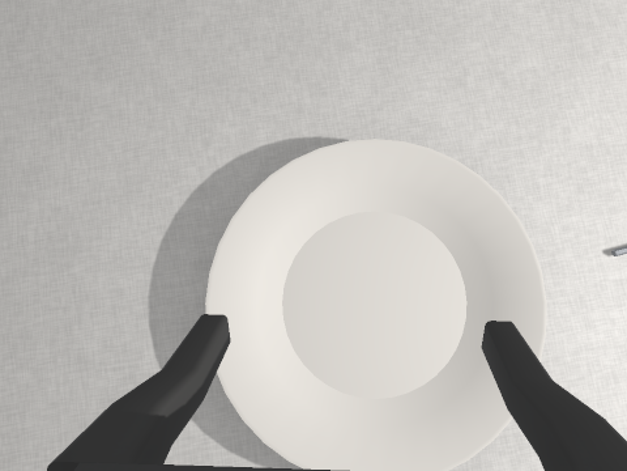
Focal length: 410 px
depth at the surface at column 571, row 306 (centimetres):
30.8
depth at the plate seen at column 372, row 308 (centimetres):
31.3
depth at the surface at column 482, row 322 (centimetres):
30.3
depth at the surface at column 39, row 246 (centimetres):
33.9
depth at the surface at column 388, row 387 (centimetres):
30.5
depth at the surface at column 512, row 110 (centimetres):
33.2
